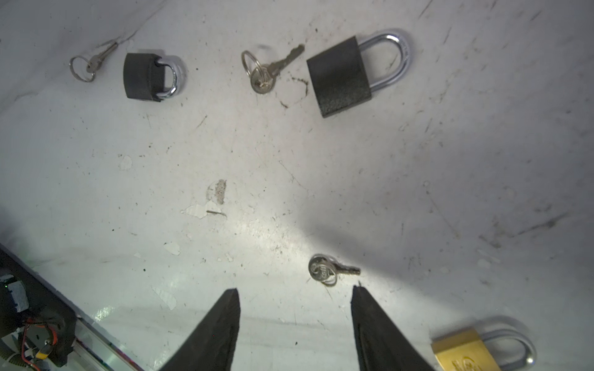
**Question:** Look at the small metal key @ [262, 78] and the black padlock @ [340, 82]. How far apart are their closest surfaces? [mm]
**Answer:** 14

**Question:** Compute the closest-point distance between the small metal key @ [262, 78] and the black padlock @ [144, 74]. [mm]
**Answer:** 51

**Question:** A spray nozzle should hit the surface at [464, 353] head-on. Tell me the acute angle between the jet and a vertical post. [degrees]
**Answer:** 21

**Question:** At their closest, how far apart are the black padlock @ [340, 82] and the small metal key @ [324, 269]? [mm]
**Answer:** 82

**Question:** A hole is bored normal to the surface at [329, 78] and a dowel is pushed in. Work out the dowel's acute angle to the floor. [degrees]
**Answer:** 86

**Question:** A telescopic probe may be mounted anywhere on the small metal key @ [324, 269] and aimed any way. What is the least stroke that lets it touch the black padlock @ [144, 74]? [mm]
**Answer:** 152

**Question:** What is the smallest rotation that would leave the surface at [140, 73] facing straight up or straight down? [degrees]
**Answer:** 4

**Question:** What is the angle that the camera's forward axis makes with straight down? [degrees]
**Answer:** 19

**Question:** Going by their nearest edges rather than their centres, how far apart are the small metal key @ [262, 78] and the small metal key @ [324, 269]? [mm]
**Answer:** 105

